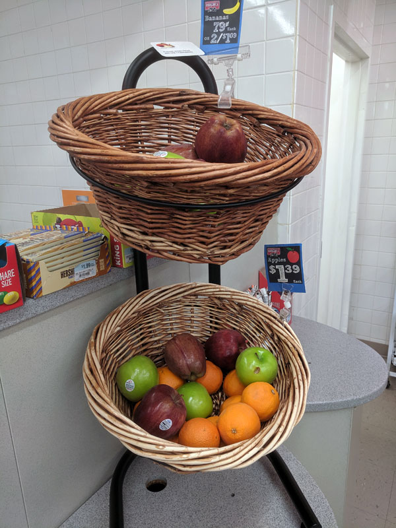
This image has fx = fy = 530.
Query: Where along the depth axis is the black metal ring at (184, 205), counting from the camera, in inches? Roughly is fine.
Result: 27
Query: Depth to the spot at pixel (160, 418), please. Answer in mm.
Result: 743
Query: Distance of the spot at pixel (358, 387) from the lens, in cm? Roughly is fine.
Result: 117
